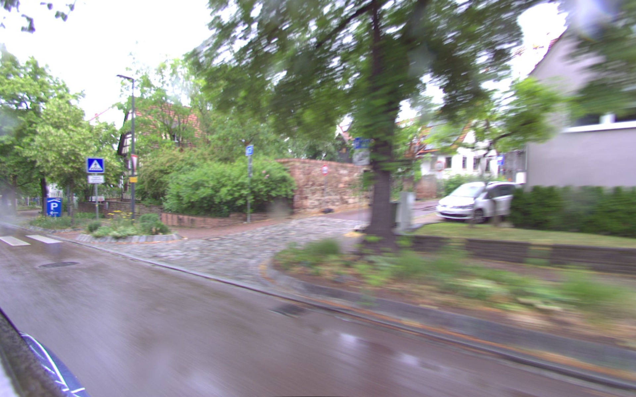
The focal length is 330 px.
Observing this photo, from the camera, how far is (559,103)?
27.7 ft

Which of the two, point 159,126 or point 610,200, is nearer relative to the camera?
point 610,200

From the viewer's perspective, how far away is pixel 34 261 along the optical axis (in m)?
8.54

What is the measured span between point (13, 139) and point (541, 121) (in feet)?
92.8

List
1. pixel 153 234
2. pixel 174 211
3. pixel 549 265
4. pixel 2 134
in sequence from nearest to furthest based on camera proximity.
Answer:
1. pixel 549 265
2. pixel 153 234
3. pixel 174 211
4. pixel 2 134

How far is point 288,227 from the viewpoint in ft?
47.4

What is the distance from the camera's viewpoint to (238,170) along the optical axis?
17195 millimetres

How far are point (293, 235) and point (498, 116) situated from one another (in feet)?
27.1

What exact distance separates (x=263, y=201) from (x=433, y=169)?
840 inches

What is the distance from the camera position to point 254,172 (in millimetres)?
18387

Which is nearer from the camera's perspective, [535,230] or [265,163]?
[535,230]

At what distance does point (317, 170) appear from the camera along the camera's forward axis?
1942 cm

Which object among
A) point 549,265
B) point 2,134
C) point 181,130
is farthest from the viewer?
point 181,130

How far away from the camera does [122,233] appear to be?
12524mm

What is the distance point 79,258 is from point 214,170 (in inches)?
328

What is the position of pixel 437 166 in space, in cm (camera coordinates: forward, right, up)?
(3541, 1330, 323)

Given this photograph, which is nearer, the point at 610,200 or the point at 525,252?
the point at 525,252

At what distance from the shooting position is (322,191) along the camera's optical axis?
65.1 ft

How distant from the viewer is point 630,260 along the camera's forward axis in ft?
19.2

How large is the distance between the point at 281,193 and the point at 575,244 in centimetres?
1294

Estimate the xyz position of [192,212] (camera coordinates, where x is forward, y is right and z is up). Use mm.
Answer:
(17461, -6364, -781)

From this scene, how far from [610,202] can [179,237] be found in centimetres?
1409

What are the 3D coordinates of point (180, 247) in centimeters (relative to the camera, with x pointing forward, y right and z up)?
(1096, -441, -161)
